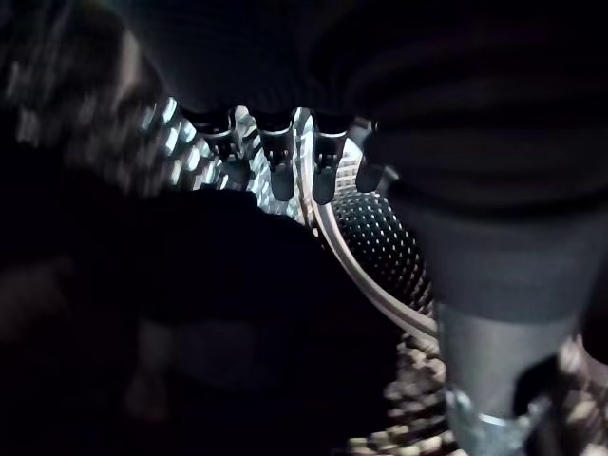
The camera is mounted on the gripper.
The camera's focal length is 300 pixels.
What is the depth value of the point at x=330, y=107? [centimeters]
~6.7 cm
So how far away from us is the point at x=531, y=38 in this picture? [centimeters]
~4.0 cm
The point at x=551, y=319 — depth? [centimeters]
~6.8 cm
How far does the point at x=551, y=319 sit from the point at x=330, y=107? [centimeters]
~6.9 cm
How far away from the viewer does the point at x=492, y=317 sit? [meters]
~0.072 m
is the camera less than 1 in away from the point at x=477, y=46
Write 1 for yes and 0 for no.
0
